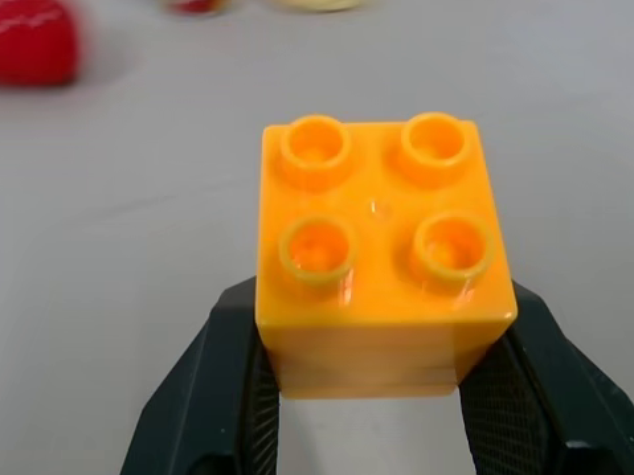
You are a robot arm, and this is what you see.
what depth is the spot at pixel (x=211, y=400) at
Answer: Approx. 61 millimeters.
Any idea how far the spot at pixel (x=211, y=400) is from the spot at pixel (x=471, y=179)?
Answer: Approx. 46 millimeters.
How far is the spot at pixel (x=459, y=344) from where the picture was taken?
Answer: Approx. 73 millimeters.
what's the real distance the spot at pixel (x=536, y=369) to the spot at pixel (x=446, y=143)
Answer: Approx. 34 millimeters.
